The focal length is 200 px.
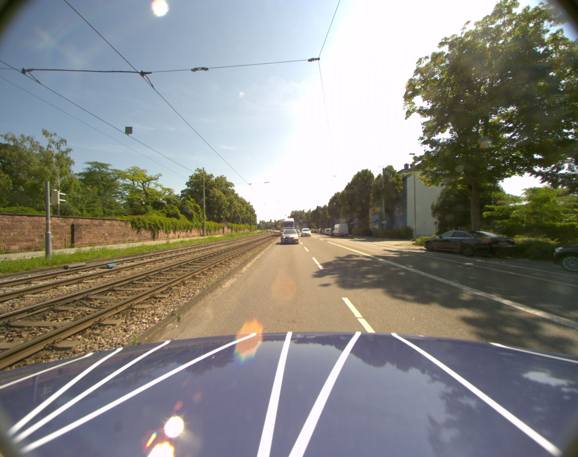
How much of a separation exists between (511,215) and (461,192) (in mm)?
4292

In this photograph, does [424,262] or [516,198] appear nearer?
[424,262]

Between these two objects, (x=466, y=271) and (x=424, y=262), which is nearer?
(x=466, y=271)

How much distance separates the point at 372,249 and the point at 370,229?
83.6 feet

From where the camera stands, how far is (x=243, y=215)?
76.2m

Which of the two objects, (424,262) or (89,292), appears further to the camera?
(424,262)

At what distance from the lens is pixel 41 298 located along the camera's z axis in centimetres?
504

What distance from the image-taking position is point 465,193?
18.7m

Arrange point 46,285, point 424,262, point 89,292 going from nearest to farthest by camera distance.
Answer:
point 89,292
point 46,285
point 424,262

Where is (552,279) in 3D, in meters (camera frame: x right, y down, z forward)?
(8.56, 1.57, 6.63)

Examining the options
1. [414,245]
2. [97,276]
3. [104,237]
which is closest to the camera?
[97,276]

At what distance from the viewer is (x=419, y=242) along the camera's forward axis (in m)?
18.9

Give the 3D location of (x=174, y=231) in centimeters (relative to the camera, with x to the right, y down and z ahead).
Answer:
(-1453, 10, 2545)

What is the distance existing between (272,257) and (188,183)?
52.1 metres

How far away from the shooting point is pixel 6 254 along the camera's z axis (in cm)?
1032

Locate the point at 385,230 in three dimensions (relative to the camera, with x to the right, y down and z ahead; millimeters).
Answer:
(14475, -16, 30716)

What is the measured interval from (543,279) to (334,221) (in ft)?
226

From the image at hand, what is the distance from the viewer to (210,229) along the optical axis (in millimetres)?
37424

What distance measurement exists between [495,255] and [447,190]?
8067 millimetres

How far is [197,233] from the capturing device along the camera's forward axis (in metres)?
32.3

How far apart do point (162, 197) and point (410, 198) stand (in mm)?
48586

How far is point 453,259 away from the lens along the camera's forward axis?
35.2ft

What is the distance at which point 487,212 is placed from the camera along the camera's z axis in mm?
17906
